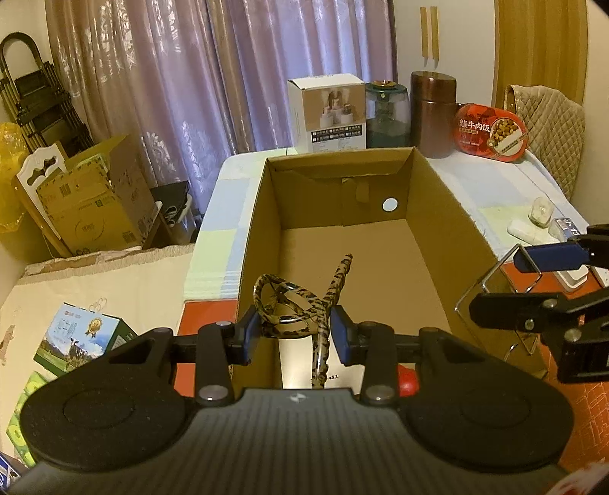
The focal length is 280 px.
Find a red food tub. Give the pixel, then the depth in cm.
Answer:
(491, 133), 53.3 cm

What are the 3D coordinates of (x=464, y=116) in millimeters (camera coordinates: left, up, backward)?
(-400, 301, -549)

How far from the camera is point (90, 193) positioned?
0.81m

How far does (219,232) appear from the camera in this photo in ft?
1.54

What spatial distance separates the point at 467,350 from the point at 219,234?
0.43m

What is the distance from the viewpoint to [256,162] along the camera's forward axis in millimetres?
641

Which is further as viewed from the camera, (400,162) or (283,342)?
(400,162)

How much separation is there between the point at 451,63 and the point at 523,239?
2.360 ft

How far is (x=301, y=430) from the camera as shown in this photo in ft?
0.16

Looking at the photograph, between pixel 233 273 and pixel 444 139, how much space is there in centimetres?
53.6

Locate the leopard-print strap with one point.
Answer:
(301, 308)

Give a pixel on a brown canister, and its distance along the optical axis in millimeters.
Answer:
(434, 114), 524 millimeters

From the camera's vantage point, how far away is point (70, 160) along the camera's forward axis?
0.94 meters

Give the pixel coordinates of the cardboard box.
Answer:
[263, 213]

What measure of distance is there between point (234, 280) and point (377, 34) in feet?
4.55

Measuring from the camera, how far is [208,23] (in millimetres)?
1006

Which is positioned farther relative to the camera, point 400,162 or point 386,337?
point 400,162

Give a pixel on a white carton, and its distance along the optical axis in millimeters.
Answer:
[327,112], 502 millimeters

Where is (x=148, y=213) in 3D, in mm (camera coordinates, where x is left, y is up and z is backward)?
(631, 120, -1081)

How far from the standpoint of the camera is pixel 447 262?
29.3 centimetres

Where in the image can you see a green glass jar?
(387, 114)

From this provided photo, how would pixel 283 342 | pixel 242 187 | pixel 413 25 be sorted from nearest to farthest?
1. pixel 283 342
2. pixel 242 187
3. pixel 413 25

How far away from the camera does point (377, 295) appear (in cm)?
33.9
